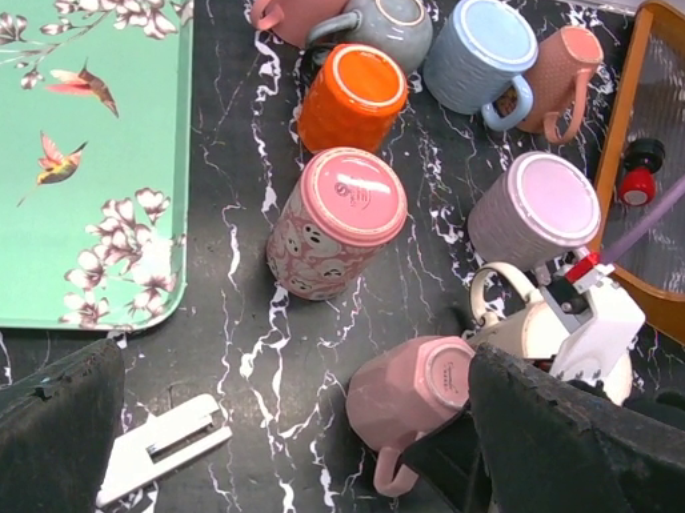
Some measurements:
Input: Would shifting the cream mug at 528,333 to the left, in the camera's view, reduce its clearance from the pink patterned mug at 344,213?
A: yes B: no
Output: A: yes
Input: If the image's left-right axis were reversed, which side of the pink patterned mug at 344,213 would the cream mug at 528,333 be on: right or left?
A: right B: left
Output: B: left
